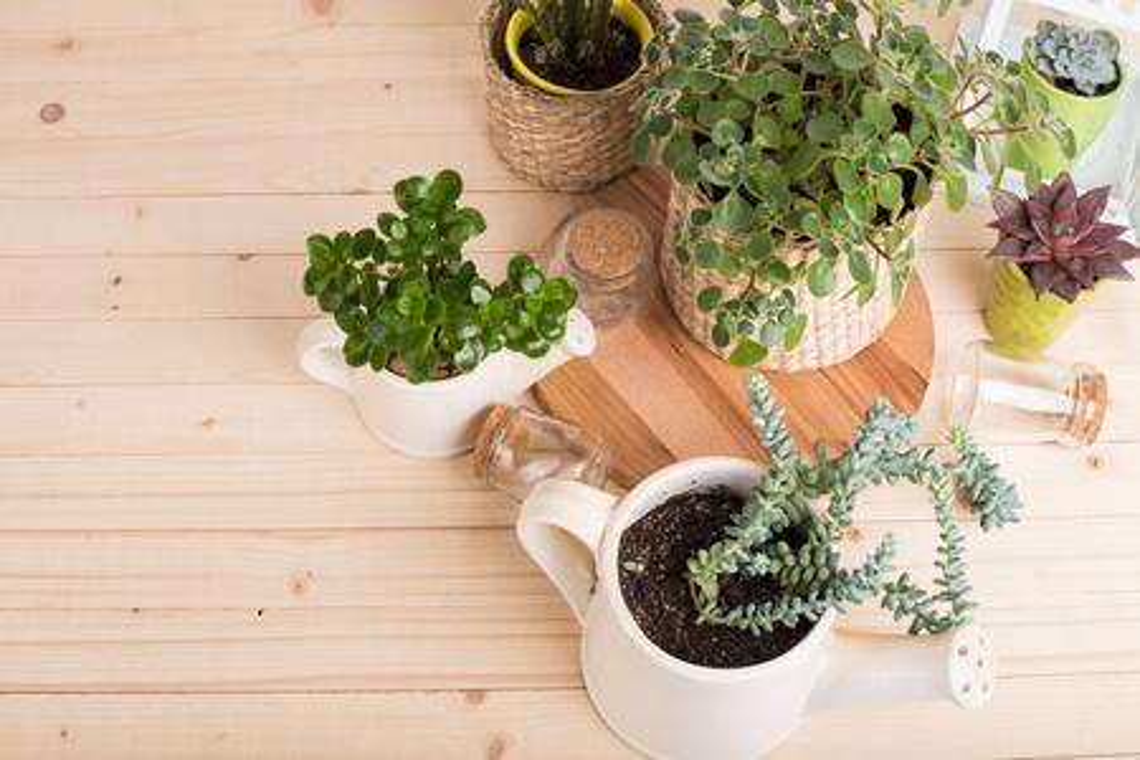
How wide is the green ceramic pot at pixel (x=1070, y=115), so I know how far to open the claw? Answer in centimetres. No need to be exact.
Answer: 6
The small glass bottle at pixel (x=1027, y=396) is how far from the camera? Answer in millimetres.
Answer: 1070
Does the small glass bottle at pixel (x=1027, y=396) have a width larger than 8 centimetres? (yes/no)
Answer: no
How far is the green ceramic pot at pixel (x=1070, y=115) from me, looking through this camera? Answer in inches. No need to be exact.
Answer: 43
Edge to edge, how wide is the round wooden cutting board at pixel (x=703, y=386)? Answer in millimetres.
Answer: 238
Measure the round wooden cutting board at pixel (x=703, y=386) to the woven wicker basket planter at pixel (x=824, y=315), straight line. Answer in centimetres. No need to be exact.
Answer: 9
